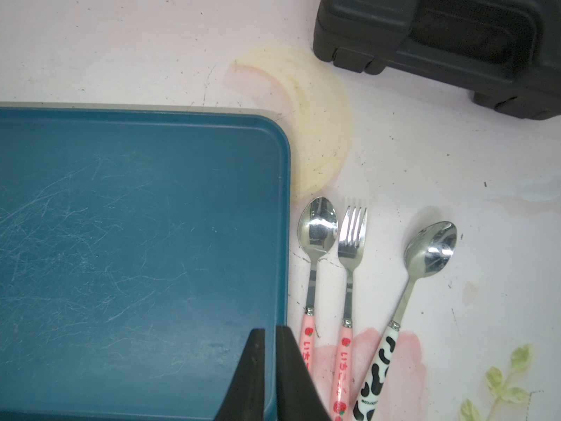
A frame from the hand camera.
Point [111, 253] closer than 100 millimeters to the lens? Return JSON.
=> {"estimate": false}
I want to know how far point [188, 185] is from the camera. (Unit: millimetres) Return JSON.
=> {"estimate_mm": 224}
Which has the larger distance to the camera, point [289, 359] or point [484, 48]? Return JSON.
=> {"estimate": "point [484, 48]"}
